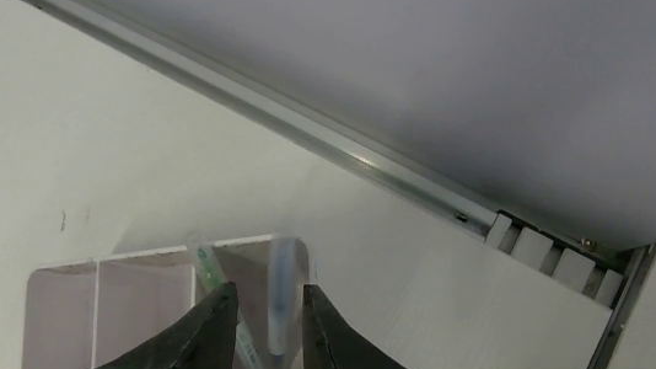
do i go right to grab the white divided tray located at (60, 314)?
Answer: no
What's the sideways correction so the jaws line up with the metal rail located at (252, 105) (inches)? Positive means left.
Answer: 0.8
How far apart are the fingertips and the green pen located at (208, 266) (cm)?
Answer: 4.5
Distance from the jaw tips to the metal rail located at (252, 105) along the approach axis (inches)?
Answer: 8.4
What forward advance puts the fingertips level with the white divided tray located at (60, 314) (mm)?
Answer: 54
